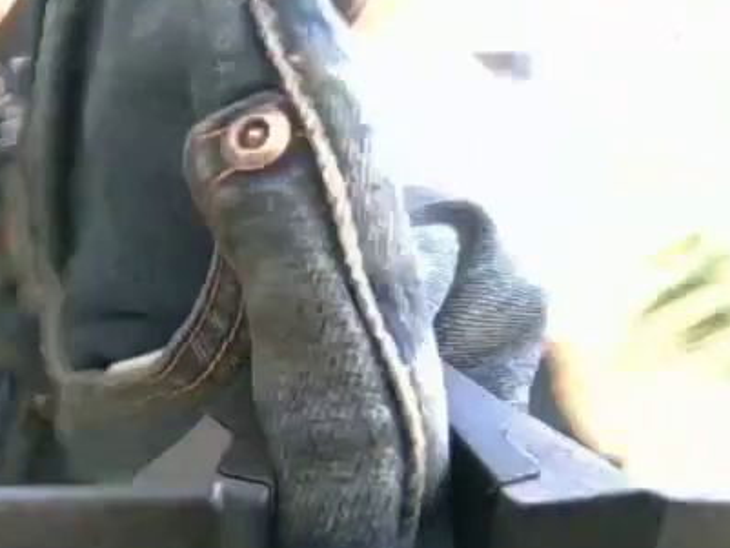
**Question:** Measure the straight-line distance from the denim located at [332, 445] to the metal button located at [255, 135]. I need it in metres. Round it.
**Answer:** Best guess: 0.04 metres.

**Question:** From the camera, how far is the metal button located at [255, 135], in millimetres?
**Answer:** Estimated at 75 millimetres.

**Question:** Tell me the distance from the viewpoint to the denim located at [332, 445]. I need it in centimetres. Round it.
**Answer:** Roughly 7 centimetres.

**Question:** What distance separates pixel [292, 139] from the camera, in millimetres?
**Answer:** About 74 millimetres from the camera.

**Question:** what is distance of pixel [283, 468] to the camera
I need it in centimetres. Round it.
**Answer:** It's about 7 centimetres away.

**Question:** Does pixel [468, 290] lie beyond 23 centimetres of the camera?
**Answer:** Nope

